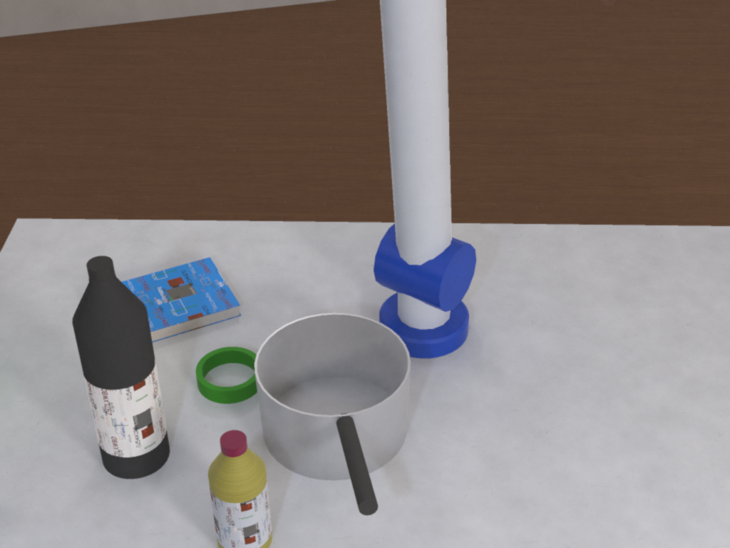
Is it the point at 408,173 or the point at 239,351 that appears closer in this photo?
the point at 408,173

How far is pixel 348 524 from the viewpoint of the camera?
4.563 feet

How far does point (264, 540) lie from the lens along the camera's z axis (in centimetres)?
134.7

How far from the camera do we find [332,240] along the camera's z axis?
1.871m

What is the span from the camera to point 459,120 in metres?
3.686

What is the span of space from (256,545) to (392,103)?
21.99 inches

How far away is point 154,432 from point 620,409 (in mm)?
623

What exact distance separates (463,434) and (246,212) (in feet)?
6.133

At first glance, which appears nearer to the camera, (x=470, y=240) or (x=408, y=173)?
(x=408, y=173)

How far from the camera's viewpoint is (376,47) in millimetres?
4123

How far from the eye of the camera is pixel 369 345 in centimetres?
154.9

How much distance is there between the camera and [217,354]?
161.4cm

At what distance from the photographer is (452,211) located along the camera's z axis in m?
3.268

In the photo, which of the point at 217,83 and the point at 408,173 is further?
the point at 217,83

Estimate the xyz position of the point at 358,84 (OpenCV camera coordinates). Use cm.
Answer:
(-2.3, -64.9, 389.6)

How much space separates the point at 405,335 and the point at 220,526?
425 millimetres

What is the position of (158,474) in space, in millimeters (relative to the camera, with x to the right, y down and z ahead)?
(-265, 257, 1461)

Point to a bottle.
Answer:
[239, 495]
